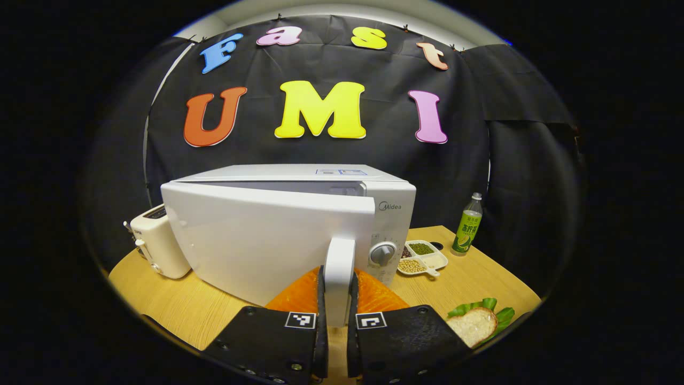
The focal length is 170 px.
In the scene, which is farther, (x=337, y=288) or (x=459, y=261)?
(x=459, y=261)

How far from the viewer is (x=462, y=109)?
0.573 m

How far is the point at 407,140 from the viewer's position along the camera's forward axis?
0.642 m

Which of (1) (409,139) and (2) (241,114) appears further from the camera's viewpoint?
(1) (409,139)

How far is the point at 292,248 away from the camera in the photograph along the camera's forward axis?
0.137m

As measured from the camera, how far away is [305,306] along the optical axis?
74 mm

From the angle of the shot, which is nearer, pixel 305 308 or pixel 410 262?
pixel 305 308

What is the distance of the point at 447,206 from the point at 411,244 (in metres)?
0.370

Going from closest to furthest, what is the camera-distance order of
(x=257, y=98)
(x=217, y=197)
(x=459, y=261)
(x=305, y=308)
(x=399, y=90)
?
(x=305, y=308), (x=217, y=197), (x=459, y=261), (x=257, y=98), (x=399, y=90)

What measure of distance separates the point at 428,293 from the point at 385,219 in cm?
24.2

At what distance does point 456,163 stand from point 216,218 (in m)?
0.838

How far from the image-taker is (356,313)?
66 millimetres

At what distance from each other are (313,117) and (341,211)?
1.911 feet

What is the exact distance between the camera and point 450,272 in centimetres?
32.4

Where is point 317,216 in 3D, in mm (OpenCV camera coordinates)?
(-17, 18, 128)

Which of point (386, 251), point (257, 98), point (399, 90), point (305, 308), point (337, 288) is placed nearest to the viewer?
point (305, 308)

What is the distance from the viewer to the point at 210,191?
0.131 metres

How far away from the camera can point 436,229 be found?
573mm

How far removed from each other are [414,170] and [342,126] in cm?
35.6

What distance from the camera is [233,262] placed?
0.149m

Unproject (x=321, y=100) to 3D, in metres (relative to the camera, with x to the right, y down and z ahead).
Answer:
(-0.070, -0.419, 0.570)

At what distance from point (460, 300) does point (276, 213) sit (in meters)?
0.399

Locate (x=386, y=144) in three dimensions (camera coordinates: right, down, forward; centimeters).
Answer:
(18.7, -23.1, 63.9)
